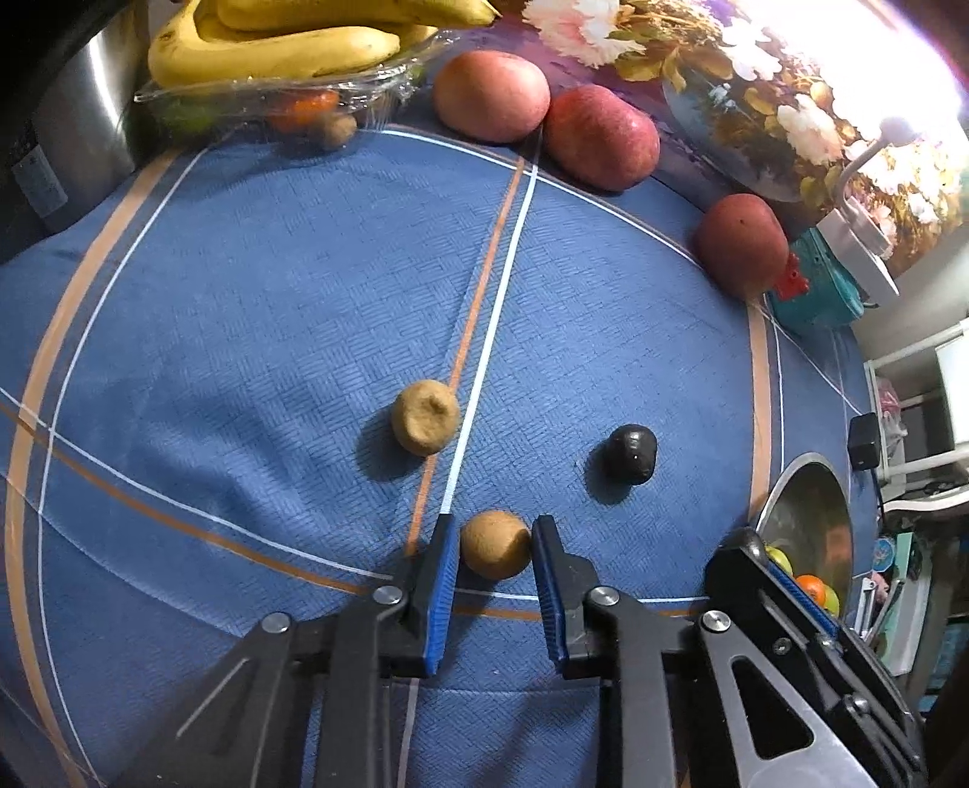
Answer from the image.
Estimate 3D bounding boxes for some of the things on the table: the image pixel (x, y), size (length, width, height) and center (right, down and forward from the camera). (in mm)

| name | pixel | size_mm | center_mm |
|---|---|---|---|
| black olive | [630, 451] | [25, 21, 19] | [63, 27, 155] |

